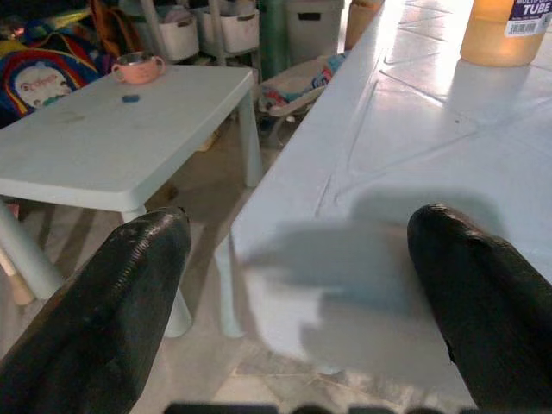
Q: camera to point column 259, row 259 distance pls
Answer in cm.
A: about 11.0 centimetres
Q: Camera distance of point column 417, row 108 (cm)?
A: about 19.8 centimetres
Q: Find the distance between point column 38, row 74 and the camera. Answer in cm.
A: about 109.0 centimetres
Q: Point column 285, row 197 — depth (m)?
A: about 0.134 metres
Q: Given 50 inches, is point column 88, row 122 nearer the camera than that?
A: yes
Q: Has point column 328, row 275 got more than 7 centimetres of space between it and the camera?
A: yes
